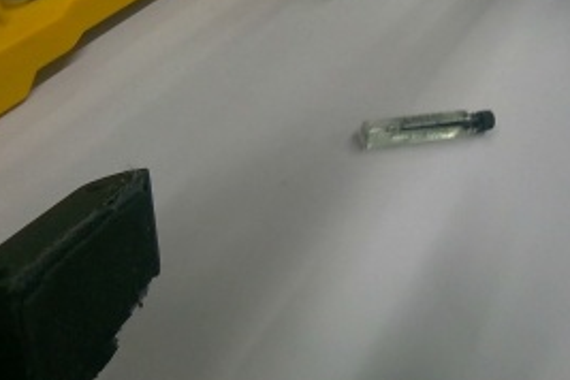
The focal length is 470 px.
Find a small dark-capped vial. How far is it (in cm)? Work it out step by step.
Location: (413, 129)
Edge pixels: (359, 135), (495, 120)
Size in pixels = sqrt((495 - 359)^2 + (135 - 120)^2) = 137 px
Real size ≈ 5.4 cm
Distance from the camera = focal length * real size / size in pixels = 470 * 5.4 / 137 = 18.5 cm
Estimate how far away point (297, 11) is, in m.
0.222
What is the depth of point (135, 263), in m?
0.078
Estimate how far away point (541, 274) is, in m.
0.154
